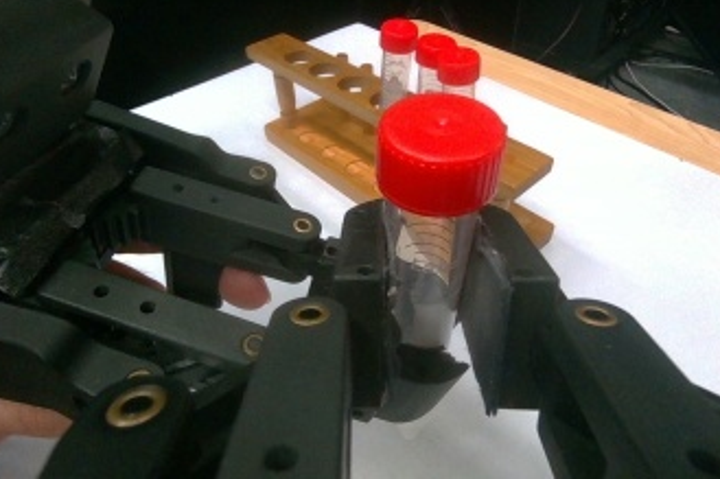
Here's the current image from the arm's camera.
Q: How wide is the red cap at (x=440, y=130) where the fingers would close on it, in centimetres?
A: ~1.6 cm
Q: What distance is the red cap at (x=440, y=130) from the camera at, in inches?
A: ~2.4 in
